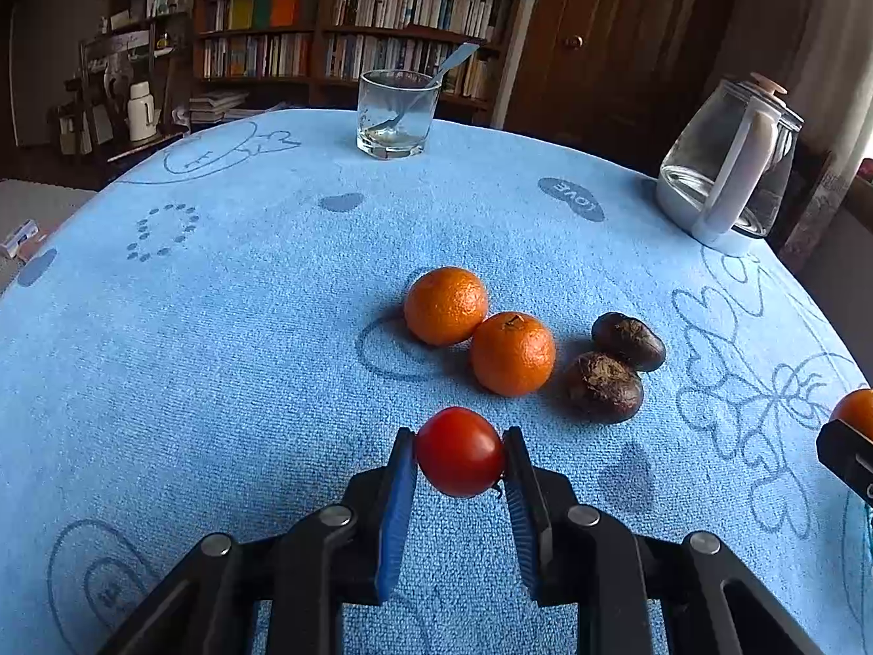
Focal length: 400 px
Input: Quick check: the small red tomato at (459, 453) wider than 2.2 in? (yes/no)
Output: no
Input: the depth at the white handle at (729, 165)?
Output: 11.4 in from the camera.
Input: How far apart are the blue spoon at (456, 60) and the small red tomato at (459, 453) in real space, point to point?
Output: About 12.2 in.
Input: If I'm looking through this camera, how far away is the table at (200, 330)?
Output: That's 6.6 in.
